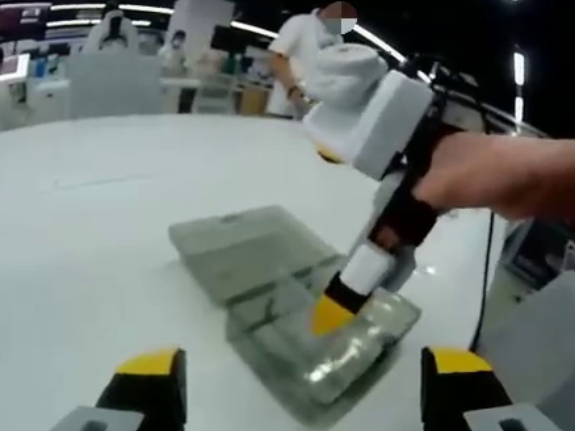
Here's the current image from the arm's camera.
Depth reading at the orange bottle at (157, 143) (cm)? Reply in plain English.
No orange bottle in view, so I can't say.
Where in the image do you see any box, and how far from the camera (in cm)?
(359, 352), 19.6 cm
I'd like to know the distance between the person at (305, 51) and point (204, 373). [cm] Reply in plain English.
About 174.5 cm, straight-line.
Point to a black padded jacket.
I'd need a view that shows the black padded jacket, and this one doesn't.
